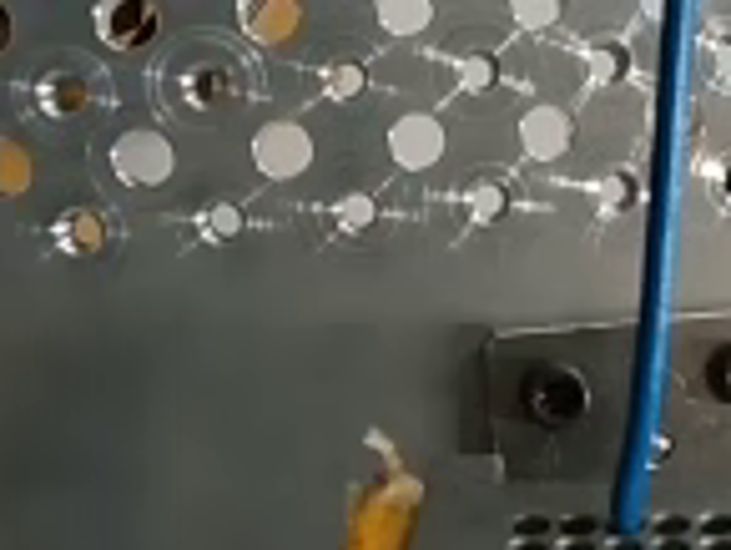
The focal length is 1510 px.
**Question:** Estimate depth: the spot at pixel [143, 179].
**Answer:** It's roughly 0.235 m from the lens.

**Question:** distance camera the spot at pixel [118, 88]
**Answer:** About 0.234 m.

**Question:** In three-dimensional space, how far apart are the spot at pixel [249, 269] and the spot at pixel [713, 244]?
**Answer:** They're about 0.071 m apart.

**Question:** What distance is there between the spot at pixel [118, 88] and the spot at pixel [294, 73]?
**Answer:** It's about 0.025 m.

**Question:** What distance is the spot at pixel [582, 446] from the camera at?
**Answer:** 0.231 m or so.

